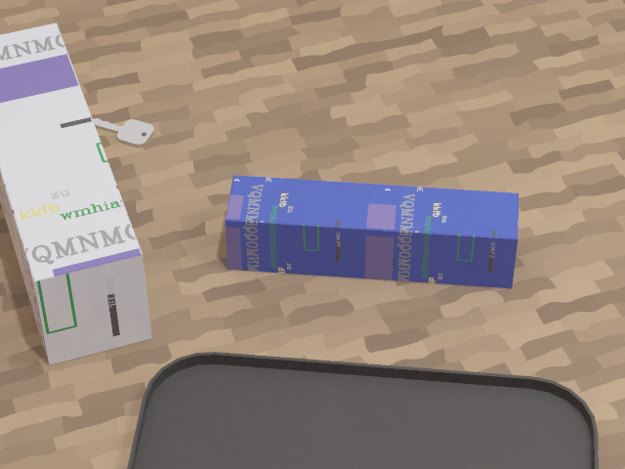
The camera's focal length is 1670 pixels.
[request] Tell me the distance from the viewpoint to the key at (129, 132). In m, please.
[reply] 1.128
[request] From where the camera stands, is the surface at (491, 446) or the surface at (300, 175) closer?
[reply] surface at (491, 446)
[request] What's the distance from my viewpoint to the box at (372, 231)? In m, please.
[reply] 1.007
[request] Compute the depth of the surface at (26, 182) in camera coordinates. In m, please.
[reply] 0.993
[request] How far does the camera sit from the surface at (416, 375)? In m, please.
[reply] 0.977
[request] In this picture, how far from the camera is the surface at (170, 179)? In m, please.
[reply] 1.102
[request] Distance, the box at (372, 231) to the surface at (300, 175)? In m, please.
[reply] 0.112
